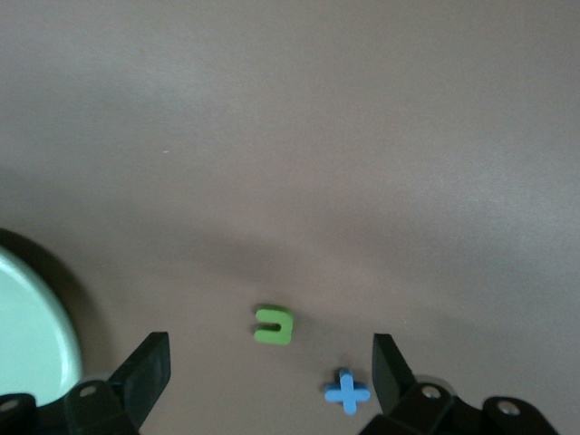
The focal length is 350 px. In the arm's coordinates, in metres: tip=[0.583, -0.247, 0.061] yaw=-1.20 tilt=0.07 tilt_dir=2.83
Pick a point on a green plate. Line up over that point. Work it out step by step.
Green plate: pixel (41, 366)
Going straight down, the gripper lands at: (281, 301)
Offset right in the image ≈ -0.171 m
Offset up in the image ≈ -0.047 m
Image right, in the arm's axes = (cos(yaw), sin(yaw)) = (cos(-1.20), sin(-1.20)) = (0.362, -0.932)
Image up, in the arm's axes = (-sin(yaw), cos(yaw)) = (0.932, 0.362)
Move = offset right · image right + offset up · image up = -0.171 · (0.362, -0.932) + (-0.047) · (0.932, 0.362) = (-0.106, 0.142) m
Target = tip + move = (0.583, -0.247) + (-0.106, 0.142) = (0.477, -0.105) m
Distance to move = √((-0.106)² + 0.142²) = 0.177 m
Lined up already (within 0.02 m)? 0.177 ≥ 0.02, so no
